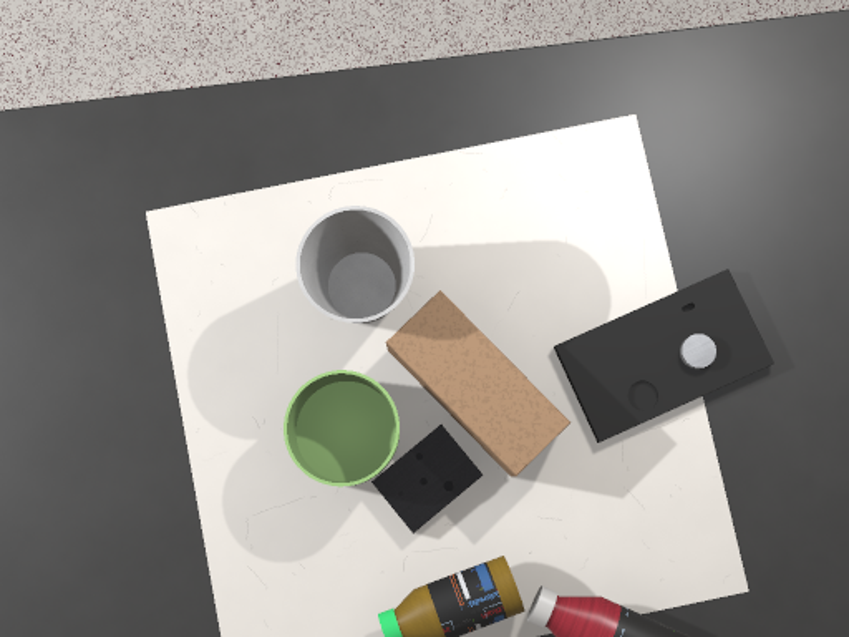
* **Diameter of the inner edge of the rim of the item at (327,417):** 8.4 cm
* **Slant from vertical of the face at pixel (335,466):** 90 deg
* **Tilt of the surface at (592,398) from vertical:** 89 deg
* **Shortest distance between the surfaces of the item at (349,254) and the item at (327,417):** 3.7 cm
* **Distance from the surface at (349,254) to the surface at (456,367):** 14.3 cm
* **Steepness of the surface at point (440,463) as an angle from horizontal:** 0 deg
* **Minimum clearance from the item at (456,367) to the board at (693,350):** 2.1 cm
